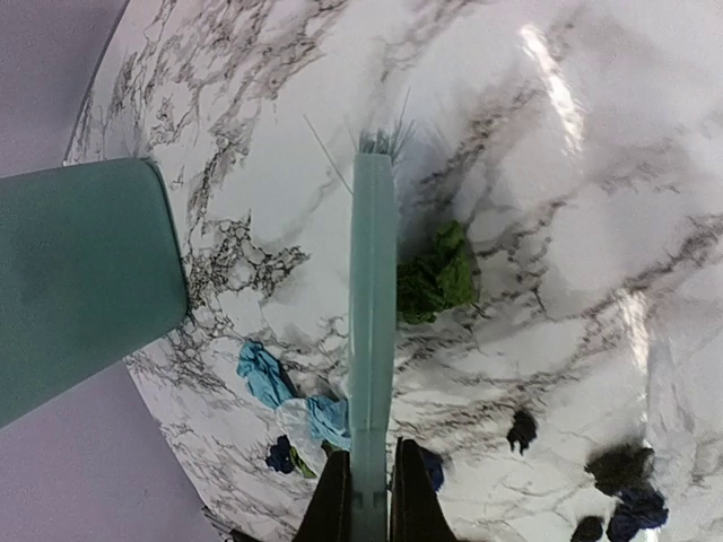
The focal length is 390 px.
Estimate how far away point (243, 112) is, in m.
0.239
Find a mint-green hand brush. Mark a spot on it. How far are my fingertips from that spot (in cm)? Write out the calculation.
Where the fingertips would meet: pixel (356, 465), depth ≈ 9.4 cm
Mint-green hand brush: pixel (373, 339), depth ≈ 9.1 cm
Ahead = object depth - fingertip depth = 9.1 - 9.4 = -0.3 cm
Right of the fingertips ≈ 0.4 cm
Down from the fingertips ≈ -3.5 cm
Distance = √(ahead² + right² + down²) = √((-0.3)² + 0.4² + (-3.5)²) = 3.5 cm
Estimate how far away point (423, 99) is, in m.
0.168
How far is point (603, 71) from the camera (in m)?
0.118
